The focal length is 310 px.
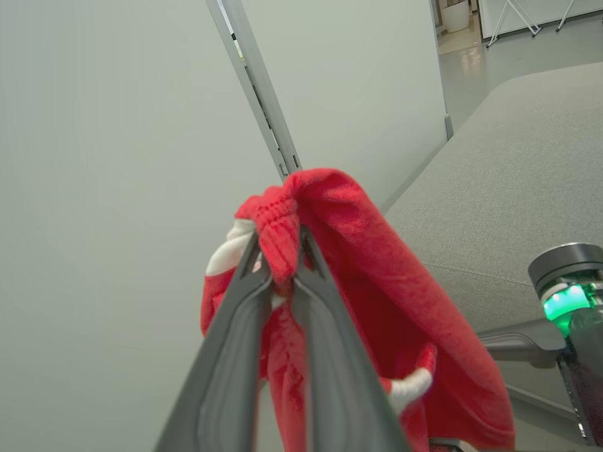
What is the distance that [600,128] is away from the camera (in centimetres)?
66.0

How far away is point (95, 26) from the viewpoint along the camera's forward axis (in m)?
0.439

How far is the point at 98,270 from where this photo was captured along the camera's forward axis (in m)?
0.496

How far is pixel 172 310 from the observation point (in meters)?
0.606

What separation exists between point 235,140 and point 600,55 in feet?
9.732

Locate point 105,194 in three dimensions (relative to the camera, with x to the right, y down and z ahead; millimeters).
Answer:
(-332, -54, 489)

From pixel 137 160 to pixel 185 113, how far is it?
0.134 meters

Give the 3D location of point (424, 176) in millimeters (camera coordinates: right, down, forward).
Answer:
(302, -122, 778)

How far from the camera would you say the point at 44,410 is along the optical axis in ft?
1.503

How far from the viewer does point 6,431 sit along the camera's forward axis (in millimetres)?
420

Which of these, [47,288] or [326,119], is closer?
[47,288]

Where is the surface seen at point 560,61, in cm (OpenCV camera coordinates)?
(198.1, -126.0, 237.4)

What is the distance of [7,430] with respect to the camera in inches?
16.57

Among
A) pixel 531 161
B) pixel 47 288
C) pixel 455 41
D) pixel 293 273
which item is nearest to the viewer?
pixel 293 273

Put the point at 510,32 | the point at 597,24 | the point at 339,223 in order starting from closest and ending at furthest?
the point at 339,223 → the point at 597,24 → the point at 510,32

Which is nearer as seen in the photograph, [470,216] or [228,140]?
[470,216]

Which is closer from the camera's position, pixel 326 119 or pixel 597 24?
pixel 326 119

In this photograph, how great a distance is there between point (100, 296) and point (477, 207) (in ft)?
2.303

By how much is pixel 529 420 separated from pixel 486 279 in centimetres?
32.9

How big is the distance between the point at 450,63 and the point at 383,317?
3.990 m

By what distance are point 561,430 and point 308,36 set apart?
3.285 ft

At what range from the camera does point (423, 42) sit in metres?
1.232

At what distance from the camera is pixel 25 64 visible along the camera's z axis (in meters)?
0.381
